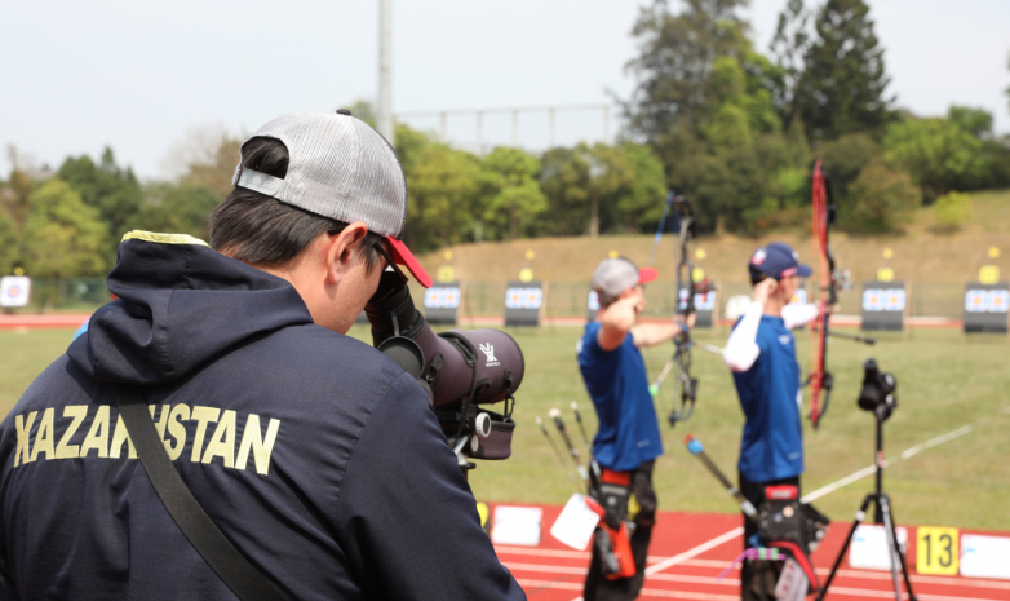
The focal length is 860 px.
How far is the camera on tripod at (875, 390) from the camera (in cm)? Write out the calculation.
Edges: (873, 358), (864, 409)
True size ≈ 27.8 cm
Apparent size = √((873 - 864)² + (409 - 358)²) = 52 px
Distance = focal length · true size / apparent size = 860 · 27.8 / 52 = 459.8 cm
